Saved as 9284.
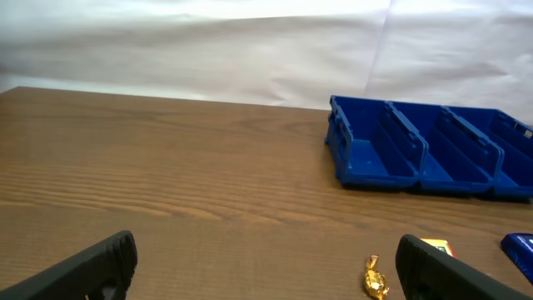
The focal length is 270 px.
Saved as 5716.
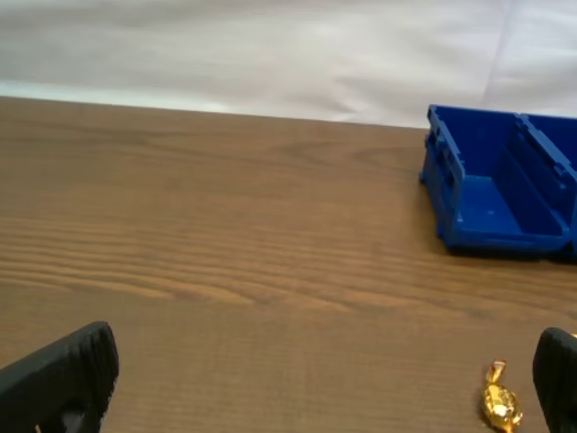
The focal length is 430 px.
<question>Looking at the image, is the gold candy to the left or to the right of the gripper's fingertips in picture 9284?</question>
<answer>right</answer>
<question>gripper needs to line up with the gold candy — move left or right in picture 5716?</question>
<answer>right</answer>
